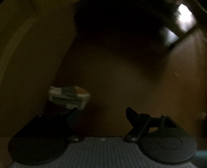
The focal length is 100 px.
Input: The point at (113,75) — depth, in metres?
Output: 0.304 m.
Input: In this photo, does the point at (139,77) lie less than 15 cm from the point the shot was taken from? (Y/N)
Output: N.
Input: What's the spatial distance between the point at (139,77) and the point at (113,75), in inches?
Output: 3.5 in.
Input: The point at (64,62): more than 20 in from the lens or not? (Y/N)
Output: N.
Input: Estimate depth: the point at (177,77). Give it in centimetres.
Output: 32.1 cm.
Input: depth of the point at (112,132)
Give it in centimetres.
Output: 27.2 cm.
